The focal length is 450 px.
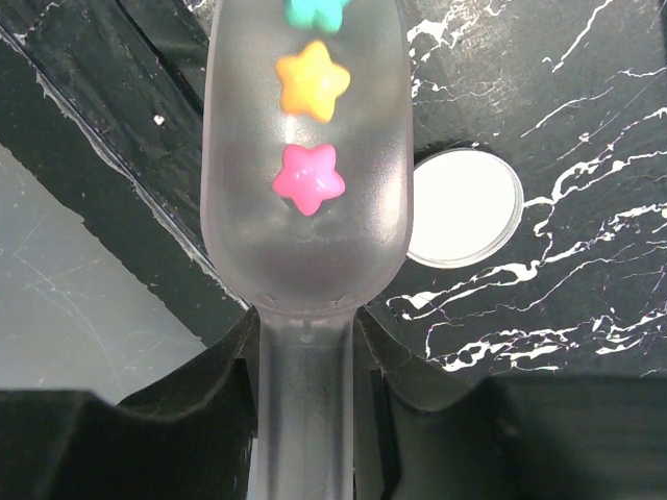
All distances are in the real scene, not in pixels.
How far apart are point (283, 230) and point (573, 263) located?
28.8 cm

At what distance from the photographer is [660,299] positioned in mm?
352

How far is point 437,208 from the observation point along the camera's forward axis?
0.302 metres

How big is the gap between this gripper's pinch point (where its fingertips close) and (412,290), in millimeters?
207

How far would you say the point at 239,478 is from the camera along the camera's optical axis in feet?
0.254

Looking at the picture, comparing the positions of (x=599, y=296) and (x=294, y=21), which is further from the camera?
(x=599, y=296)

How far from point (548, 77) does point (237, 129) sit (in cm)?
22.0

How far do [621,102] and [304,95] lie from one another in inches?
9.48

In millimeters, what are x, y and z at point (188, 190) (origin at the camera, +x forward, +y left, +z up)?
(299, 98, 40)

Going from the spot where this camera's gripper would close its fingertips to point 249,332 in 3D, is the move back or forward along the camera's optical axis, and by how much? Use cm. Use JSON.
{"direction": "back", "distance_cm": 3.5}

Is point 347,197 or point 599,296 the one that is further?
point 599,296

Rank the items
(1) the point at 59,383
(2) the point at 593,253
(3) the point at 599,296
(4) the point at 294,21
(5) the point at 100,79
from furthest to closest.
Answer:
(1) the point at 59,383 → (3) the point at 599,296 → (2) the point at 593,253 → (5) the point at 100,79 → (4) the point at 294,21

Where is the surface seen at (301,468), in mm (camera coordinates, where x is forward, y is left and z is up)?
(110, 8, -54)

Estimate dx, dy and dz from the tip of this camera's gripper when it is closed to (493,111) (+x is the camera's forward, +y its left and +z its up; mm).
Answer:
(123, -103, 102)

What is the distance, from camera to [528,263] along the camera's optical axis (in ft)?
1.089

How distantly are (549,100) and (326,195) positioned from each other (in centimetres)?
21.4

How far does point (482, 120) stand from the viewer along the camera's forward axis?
0.274 metres

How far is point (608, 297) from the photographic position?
351mm

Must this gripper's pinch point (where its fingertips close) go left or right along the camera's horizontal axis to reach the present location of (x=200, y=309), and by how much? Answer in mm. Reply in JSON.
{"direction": "left", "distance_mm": 97}

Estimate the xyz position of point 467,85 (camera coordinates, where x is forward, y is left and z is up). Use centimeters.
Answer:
(26.3, -7.7, 9.4)

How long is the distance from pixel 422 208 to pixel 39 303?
0.998 feet

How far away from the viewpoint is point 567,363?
1.277ft

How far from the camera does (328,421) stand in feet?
0.366

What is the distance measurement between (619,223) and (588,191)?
3.8cm

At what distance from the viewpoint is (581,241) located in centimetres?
32.2

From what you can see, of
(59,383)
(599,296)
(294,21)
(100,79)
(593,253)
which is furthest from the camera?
(59,383)

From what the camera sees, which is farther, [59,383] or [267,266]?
[59,383]
